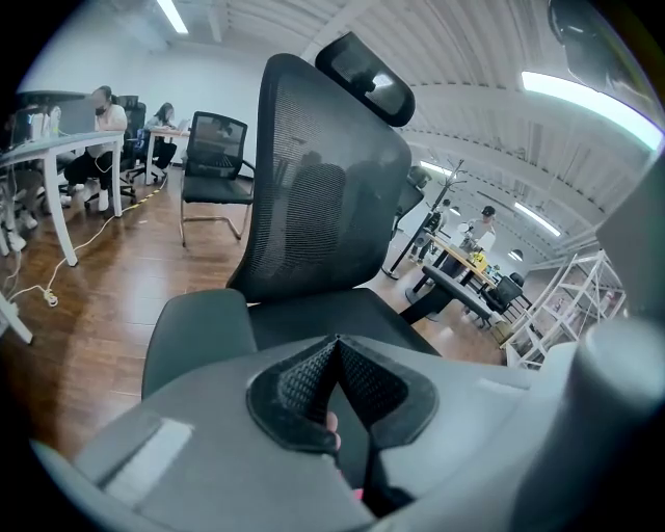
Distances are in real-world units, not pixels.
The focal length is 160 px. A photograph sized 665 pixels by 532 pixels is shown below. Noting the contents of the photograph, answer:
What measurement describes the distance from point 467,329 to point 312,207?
266.6cm

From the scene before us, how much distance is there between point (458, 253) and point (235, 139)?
7.937 ft

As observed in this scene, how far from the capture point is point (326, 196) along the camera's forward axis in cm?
32.2

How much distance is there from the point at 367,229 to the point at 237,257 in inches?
39.81

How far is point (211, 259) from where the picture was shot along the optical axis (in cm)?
91.9

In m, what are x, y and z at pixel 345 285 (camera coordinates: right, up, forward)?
(0.037, -0.069, 0.491)

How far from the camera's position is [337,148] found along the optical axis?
29.4 cm

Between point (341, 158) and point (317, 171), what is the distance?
0.237 feet

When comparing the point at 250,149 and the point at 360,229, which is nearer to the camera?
the point at 360,229

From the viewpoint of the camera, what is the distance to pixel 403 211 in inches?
60.01

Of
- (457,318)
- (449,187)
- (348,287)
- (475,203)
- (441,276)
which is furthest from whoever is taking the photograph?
(475,203)

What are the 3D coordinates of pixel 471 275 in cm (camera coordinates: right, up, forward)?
(150.9, -13.7, 140.1)

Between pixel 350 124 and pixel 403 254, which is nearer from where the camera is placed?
pixel 350 124

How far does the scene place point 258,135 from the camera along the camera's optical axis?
0.206 m

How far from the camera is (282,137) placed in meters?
0.222

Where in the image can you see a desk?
(57,144)

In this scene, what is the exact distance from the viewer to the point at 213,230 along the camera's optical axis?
1164 mm

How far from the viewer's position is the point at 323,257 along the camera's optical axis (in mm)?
378
